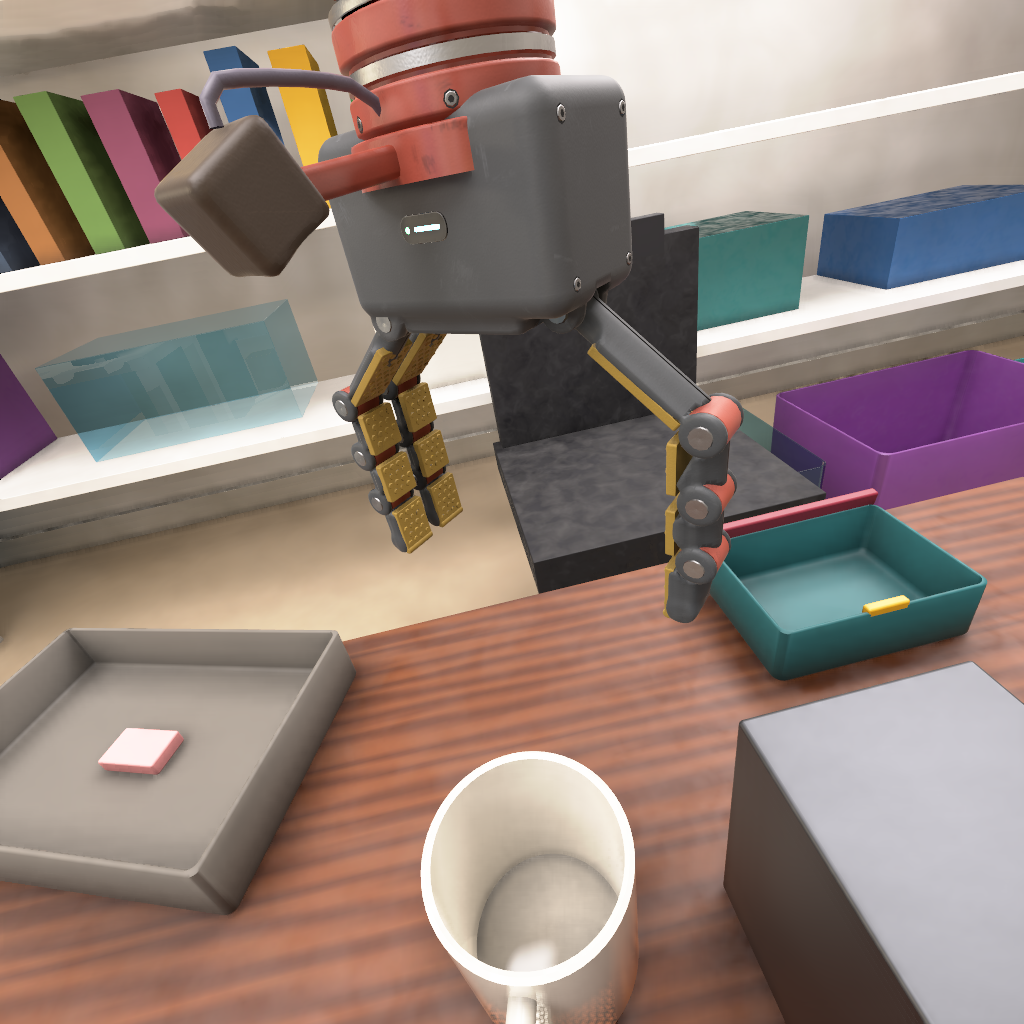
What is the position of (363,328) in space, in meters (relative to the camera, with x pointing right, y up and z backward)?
(-0.592, 0.732, -2.144)

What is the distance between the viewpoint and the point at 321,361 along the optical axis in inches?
85.90

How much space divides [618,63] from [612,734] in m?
2.266

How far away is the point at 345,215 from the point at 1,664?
7.808 feet

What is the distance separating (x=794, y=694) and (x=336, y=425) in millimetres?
1351

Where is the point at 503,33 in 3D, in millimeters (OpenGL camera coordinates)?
(-2, 121, -135)

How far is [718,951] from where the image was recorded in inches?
10.34

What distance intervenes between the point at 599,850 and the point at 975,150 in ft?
10.234

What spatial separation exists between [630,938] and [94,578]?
259.6cm

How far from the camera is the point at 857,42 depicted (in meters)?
1.930

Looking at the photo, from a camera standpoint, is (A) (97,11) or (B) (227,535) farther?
(B) (227,535)

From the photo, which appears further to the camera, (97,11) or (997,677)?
(97,11)

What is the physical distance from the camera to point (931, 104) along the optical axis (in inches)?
51.94

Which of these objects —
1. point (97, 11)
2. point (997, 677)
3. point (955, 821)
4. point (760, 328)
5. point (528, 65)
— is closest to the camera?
point (528, 65)

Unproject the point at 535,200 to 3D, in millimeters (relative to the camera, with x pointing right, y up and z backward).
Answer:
(6, 81, -139)

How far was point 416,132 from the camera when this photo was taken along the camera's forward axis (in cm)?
14.1

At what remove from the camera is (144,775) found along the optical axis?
1.307 feet

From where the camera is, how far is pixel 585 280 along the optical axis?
0.157m

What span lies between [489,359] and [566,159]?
1.152 m

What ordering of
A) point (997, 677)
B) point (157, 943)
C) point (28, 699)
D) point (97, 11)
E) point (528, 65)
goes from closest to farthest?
point (528, 65) → point (157, 943) → point (997, 677) → point (28, 699) → point (97, 11)

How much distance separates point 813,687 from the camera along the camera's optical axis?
0.374 meters

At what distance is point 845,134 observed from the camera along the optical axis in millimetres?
2077

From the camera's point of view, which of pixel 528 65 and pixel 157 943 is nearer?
pixel 528 65
